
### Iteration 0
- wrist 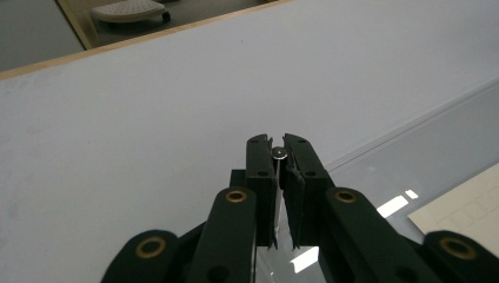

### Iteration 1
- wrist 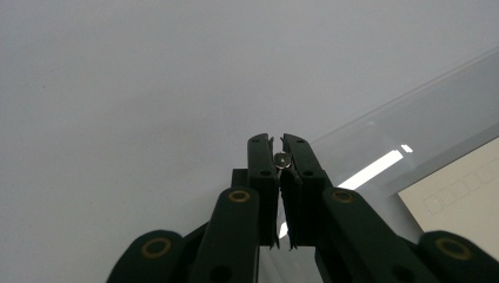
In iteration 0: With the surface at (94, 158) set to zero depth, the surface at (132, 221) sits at -31mm.
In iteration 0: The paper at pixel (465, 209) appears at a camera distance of 146mm.
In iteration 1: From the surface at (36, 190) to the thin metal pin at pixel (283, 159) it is 135mm.
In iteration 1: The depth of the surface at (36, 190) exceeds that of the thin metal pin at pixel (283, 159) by 42mm.
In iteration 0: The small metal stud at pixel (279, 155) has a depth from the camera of 98mm.
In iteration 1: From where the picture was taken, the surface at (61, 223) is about 133mm away.
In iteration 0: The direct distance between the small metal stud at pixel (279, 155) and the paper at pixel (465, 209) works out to 127mm.
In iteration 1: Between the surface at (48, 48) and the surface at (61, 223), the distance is 106mm.
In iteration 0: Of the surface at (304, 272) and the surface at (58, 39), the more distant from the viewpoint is the surface at (58, 39).
